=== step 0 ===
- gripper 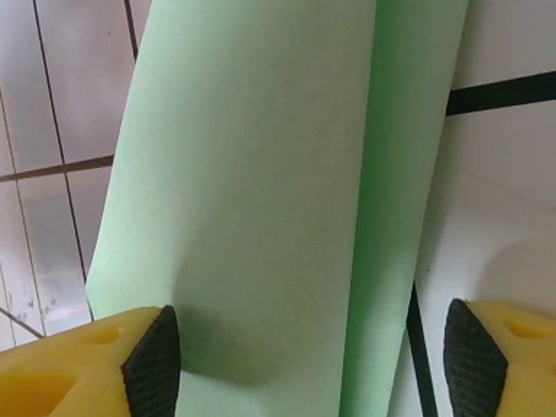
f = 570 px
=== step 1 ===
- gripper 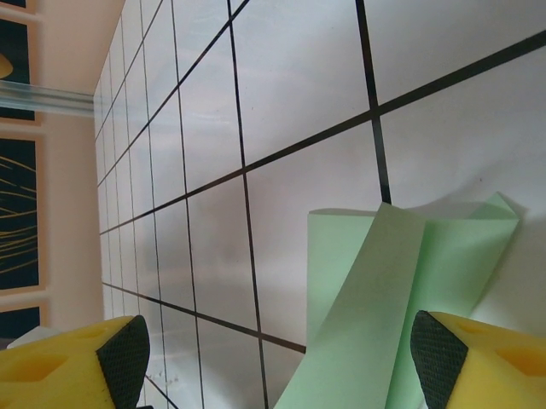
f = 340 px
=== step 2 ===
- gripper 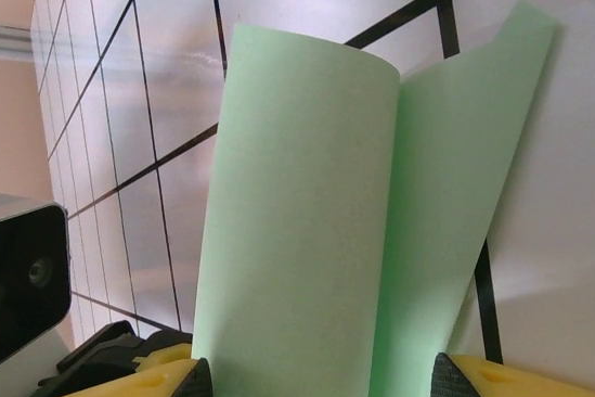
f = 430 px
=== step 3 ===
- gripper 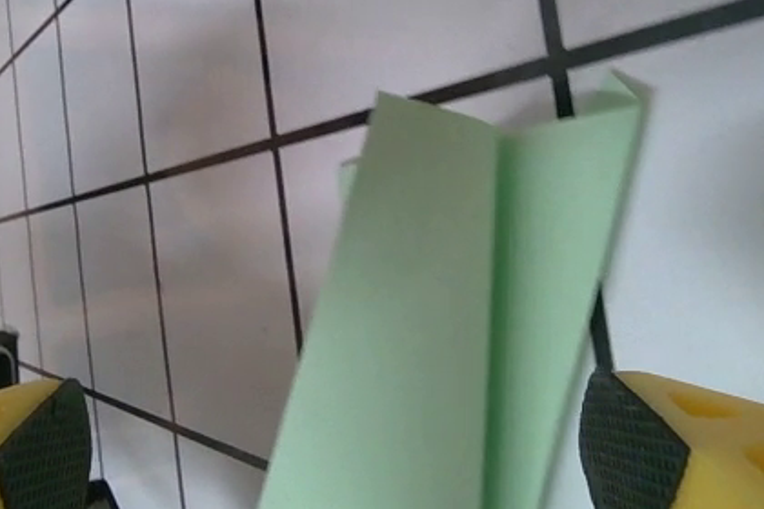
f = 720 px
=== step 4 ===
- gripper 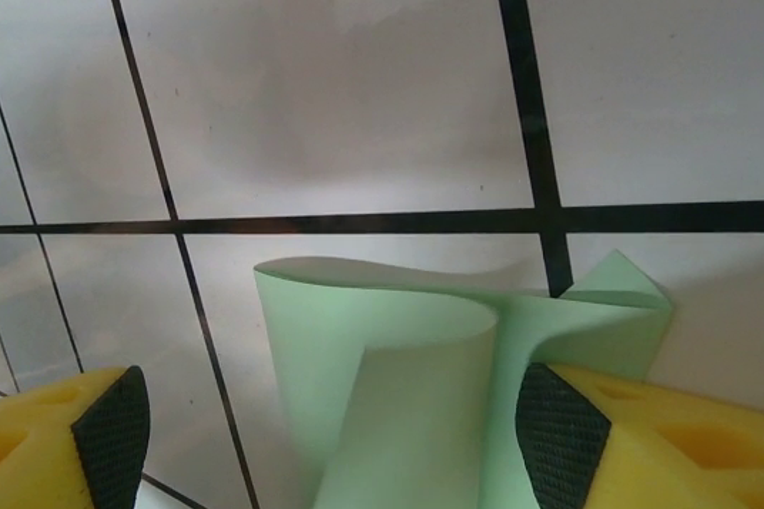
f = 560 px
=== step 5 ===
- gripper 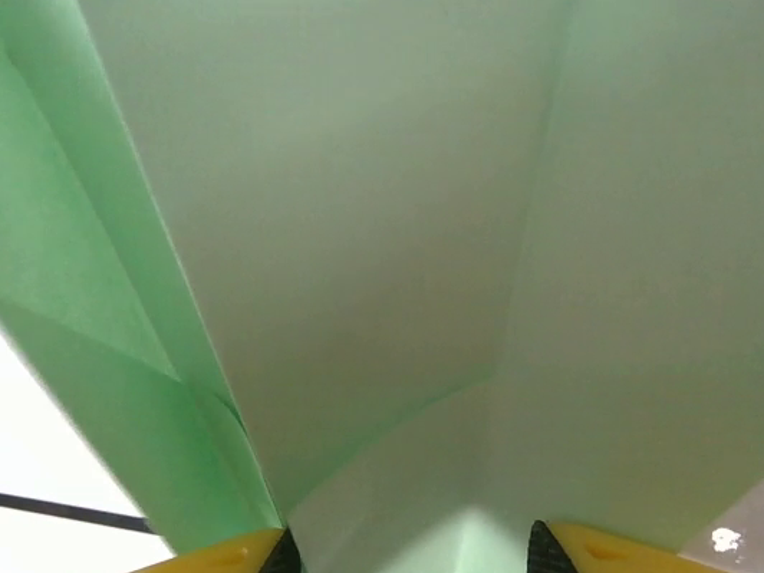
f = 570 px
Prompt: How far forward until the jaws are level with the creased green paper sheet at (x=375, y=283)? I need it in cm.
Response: around 2.3 cm

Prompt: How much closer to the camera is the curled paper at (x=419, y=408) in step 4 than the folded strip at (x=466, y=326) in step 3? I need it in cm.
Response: 3.2 cm

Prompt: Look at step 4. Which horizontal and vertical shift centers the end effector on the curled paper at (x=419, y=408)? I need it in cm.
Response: right 1.5 cm, then down 1.2 cm

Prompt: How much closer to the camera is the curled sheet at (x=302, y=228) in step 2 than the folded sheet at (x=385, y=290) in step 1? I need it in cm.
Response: 2.6 cm

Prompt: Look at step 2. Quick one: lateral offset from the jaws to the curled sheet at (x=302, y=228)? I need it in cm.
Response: left 0.4 cm

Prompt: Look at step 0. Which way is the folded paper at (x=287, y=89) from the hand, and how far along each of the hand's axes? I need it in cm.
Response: left 0.5 cm, then up 3.3 cm, then forward 2.5 cm

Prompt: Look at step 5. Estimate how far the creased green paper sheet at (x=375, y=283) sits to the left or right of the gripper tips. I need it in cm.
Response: left 0.7 cm

